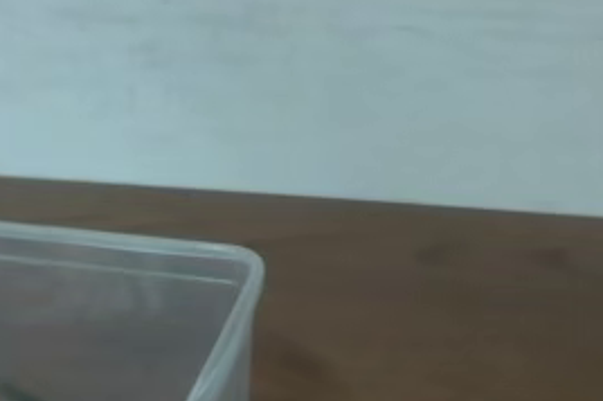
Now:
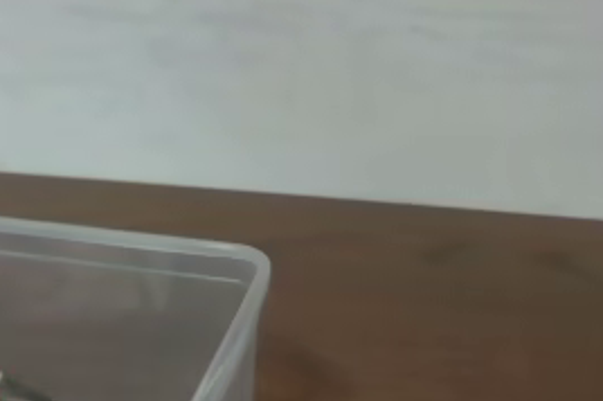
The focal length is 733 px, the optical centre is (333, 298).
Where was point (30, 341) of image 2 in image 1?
[25, 344]
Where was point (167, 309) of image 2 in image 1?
[162, 311]
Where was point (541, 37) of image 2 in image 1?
[533, 35]
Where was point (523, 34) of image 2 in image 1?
[515, 33]
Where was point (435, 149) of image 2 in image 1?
[429, 149]
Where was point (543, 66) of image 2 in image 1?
[535, 64]
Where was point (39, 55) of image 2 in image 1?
[31, 58]
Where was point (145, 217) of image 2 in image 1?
[139, 219]
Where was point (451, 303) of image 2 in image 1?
[446, 301]
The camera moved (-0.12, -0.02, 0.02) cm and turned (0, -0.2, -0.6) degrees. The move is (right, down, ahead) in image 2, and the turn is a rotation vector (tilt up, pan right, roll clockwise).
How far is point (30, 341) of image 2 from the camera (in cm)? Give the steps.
In image 1: (25, 344)
Lens distortion: small
With the camera's turn undone = (25, 344) rotated by (0, 0.2, 0.6) degrees = (28, 341)
Parallax in x = 28 - 30 = -2 px, too small to triangulate
Estimated depth ≈ 36.0 cm
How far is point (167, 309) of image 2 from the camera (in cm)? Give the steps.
In image 1: (162, 311)
Lens distortion: small
With the camera's turn undone = (162, 311) rotated by (0, 0.2, 0.6) degrees = (165, 309)
Parallax in x = 165 - 167 = -2 px, too small to triangulate
Estimated depth ≈ 33.7 cm
